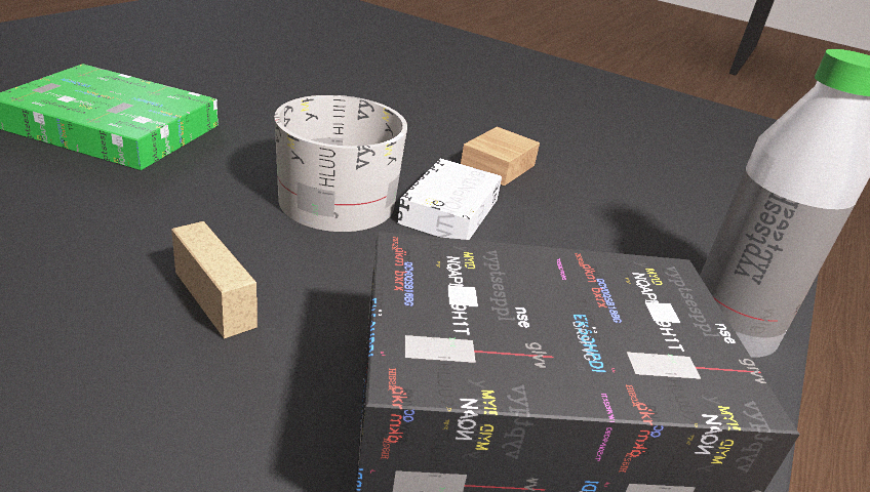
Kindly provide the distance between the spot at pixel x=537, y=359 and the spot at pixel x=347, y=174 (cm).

20.4

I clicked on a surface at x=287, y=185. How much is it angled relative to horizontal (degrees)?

87

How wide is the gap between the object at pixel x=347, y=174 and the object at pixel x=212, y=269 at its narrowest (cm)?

7.2

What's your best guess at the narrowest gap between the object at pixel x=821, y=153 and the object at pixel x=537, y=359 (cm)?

4.2

